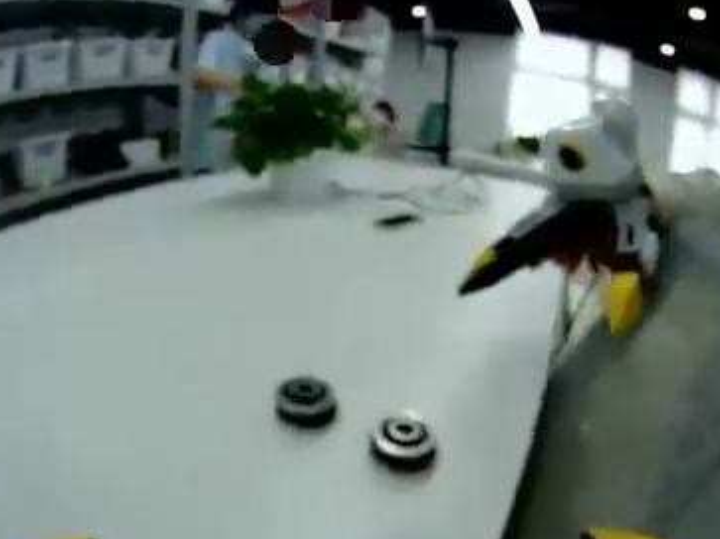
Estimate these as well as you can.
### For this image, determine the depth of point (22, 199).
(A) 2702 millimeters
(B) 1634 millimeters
B

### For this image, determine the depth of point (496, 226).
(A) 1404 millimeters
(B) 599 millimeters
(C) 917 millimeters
C

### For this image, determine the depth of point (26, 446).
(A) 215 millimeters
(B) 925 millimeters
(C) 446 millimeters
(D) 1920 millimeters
A

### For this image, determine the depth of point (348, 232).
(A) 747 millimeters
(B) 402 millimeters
A

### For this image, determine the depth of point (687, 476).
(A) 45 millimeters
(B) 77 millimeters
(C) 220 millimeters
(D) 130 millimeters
D

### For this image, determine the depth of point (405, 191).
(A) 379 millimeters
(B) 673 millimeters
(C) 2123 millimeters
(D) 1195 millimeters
D

